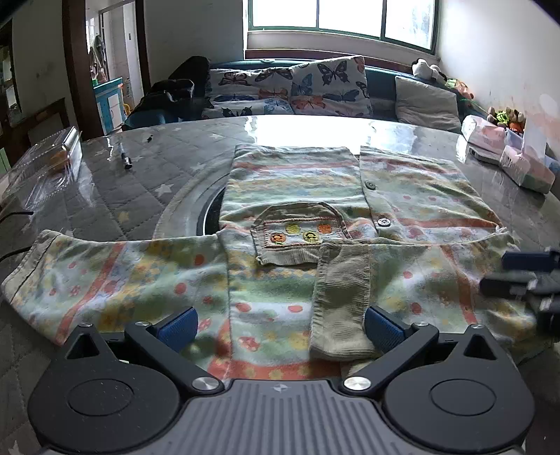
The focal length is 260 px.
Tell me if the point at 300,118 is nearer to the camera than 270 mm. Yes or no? no
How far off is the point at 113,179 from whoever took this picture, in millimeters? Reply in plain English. The point at 113,179 has a depth from the camera of 309 mm.
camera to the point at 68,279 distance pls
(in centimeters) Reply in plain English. Relative to the camera, the point at 68,279 sits at a depth of 17.6 cm.
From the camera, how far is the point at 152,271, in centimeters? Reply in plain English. The point at 152,271 has a depth from the camera of 18.9 cm.
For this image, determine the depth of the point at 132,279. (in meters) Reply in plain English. In this image, the depth of the point at 132,279 is roughly 0.181 m.
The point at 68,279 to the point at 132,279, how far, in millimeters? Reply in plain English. The point at 68,279 and the point at 132,279 sit about 76 mm from each other.
